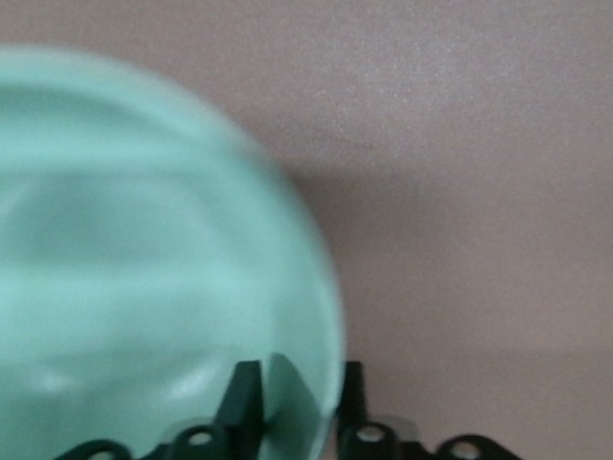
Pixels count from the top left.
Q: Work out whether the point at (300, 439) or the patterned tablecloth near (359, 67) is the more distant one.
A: I can't spot any patterned tablecloth.
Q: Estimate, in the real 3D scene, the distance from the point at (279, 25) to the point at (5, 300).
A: 4.4 inches
